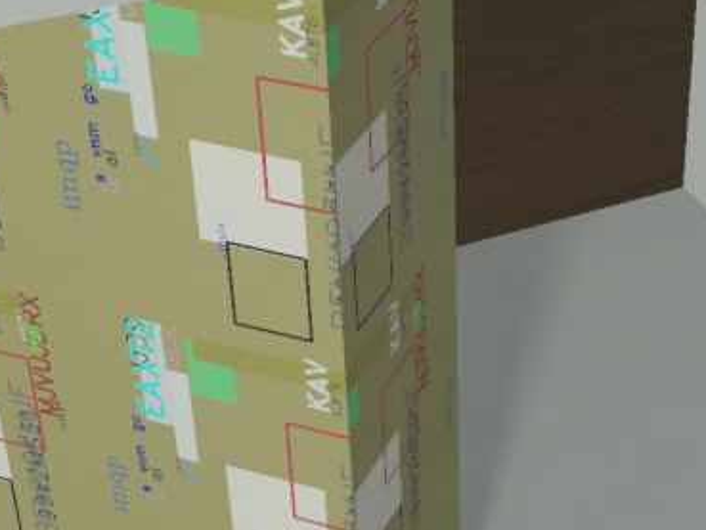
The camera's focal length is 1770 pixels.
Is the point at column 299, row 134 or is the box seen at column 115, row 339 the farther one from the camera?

the box seen at column 115, row 339

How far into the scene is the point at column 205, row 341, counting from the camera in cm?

approx. 35.7 cm

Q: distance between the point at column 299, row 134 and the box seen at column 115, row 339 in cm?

approx. 7.3 cm

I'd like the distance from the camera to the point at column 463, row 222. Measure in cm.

approx. 296.9 cm

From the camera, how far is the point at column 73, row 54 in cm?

approx. 33.2 cm

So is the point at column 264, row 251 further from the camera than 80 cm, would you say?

no

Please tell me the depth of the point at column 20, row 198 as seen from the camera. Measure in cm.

approx. 35.8 cm

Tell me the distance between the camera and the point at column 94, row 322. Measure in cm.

approx. 36.8 cm

